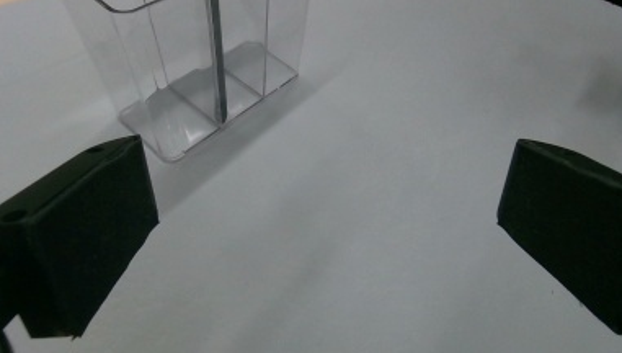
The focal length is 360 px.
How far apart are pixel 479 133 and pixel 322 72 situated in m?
0.13

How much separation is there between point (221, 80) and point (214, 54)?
2.0 cm

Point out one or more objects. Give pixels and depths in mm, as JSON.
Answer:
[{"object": "holder", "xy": [196, 67], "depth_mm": 186}, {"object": "pen", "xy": [217, 61], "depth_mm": 196}]

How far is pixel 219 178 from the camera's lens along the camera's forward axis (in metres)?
0.22

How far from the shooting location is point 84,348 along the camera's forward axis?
0.16 m

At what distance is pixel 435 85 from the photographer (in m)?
0.30

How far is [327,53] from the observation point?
1.000ft

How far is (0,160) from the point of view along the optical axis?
0.21 metres

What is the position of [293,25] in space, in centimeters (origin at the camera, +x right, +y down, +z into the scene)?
(-1.2, -9.9, 23.3)

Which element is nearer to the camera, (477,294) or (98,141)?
(477,294)

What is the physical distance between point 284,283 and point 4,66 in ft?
0.83

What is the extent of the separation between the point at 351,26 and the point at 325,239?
0.715 feet

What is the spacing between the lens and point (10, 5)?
0.29 metres

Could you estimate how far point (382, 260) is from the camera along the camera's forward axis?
203mm

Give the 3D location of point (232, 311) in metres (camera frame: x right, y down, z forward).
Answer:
(-0.040, 0.068, 0.177)

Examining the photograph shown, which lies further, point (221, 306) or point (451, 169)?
point (451, 169)

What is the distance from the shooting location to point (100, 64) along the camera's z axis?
0.19 metres
